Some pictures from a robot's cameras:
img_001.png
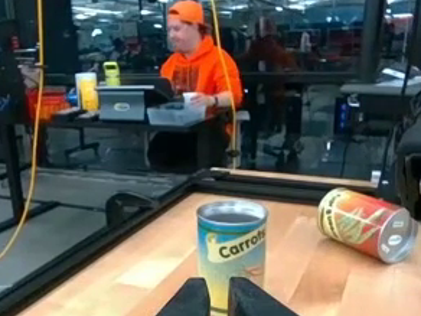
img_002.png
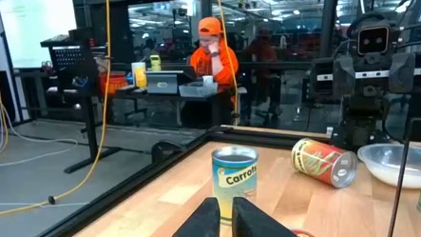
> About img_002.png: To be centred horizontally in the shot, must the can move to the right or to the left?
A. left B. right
A.
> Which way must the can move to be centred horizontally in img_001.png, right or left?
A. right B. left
B.
